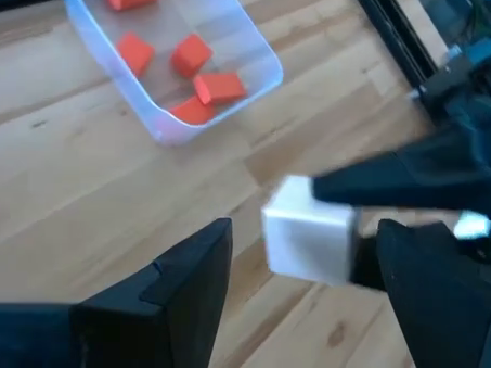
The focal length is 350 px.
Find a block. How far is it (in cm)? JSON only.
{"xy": [309, 226], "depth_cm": 12.9}
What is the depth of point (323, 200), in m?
0.133
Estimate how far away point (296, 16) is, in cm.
51.7
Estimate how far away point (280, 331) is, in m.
0.379
